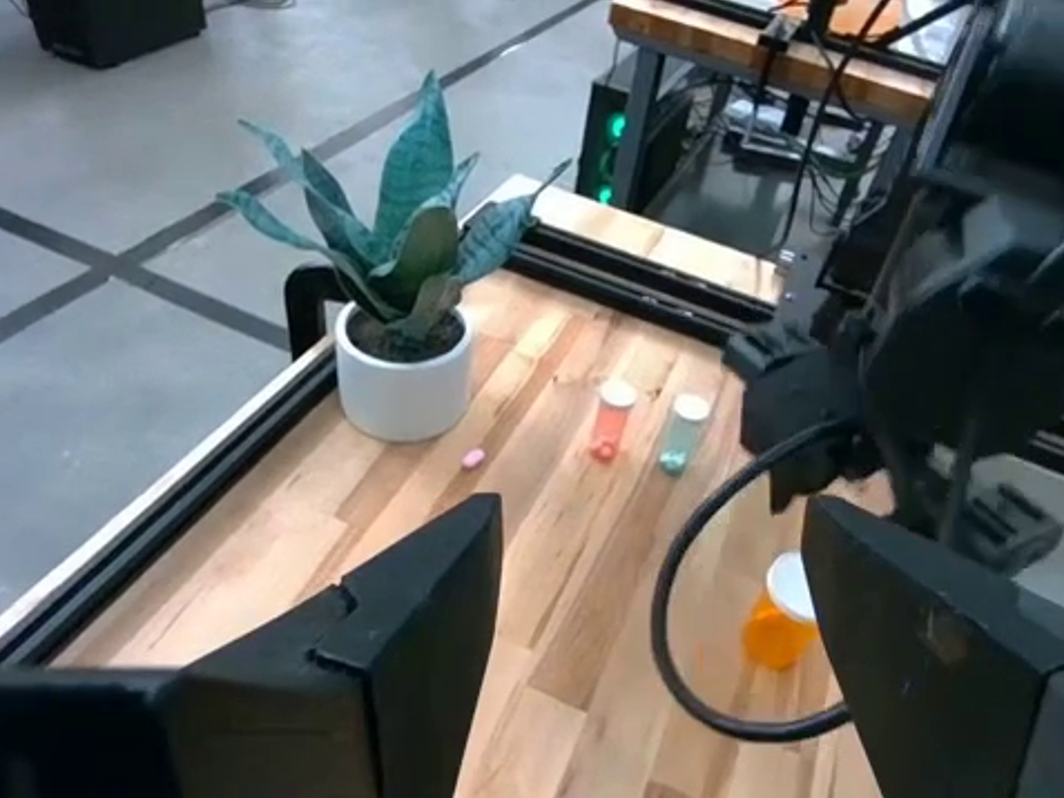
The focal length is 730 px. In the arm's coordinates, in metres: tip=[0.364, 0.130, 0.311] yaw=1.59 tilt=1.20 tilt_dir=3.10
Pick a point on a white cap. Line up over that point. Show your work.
White cap: pixel (786, 580)
Spot straight below the gripper: below the image
Gap right in the image ≈ 0.144 m
Gap up in the image ≈ 0.189 m
Image right, in the arm's axes = (cos(yaw), sin(yaw)) = (cos(1.59), sin(1.59)) = (-0.019, 1.000)
Image up, in the arm's axes = (-sin(yaw), cos(yaw)) = (-1.000, -0.019)
Move = gap right × image right + gap up × image up = 0.144 × (-0.019, 1.000) + 0.189 × (-1.000, -0.019) = (-0.192, 0.140) m
New position = tip + move = (0.364, 0.130) + (-0.192, 0.140) = (0.172, 0.270) m
Distance to move = √((-0.192)² + 0.140²) = 0.238 m
Already lined up (within 0.02 m)? 0.238 ≥ 0.02, so no
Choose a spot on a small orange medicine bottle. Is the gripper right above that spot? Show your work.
Small orange medicine bottle: pixel (781, 629)
Spot straight below the gripper: below the image
Gap right in the image ≈ 0.144 m
Gap up in the image ≈ 0.169 m
Image right, in the arm's axes = (cos(yaw), sin(yaw)) = (cos(1.59), sin(1.59)) = (-0.019, 1.000)
Image up, in the arm's axes = (-sin(yaw), cos(yaw)) = (-1.000, -0.019)
Move = gap right × image right + gap up × image up = 0.144 × (-0.019, 1.000) + 0.169 × (-1.000, -0.019) = (-0.172, 0.141) m
New position = tip + move = (0.364, 0.130) + (-0.172, 0.141) = (0.192, 0.271) m
Distance to move = √((-0.172)² + 0.141²) = 0.222 m
Lined up (within 0.02 m)? 0.222 ≥ 0.02, so no
